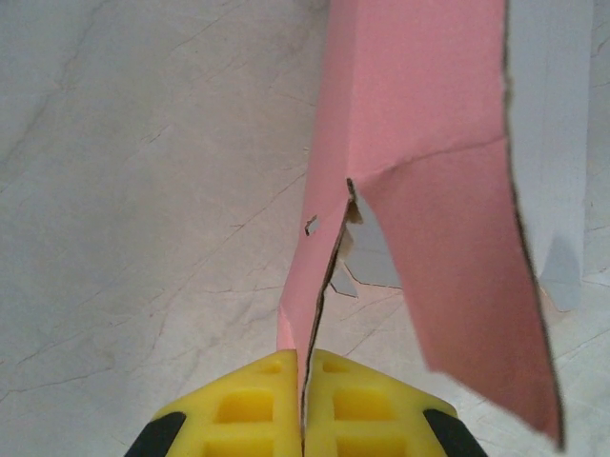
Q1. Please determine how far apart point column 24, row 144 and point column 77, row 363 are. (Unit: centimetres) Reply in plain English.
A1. Taking depth into account, point column 24, row 144 and point column 77, row 363 are 14.3 cm apart.

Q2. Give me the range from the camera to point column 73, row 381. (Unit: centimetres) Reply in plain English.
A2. Along the camera's viewing axis, point column 73, row 381 is 21.9 cm out.

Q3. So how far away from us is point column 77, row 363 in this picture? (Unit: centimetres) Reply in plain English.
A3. The camera sees point column 77, row 363 at a depth of 22.0 cm.

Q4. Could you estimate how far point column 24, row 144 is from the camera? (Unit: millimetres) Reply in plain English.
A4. The range from the camera to point column 24, row 144 is 238 mm.

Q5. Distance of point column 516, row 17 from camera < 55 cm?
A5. Yes.

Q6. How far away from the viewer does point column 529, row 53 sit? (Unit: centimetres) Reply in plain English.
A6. Along the camera's viewing axis, point column 529, row 53 is 24.5 cm out.

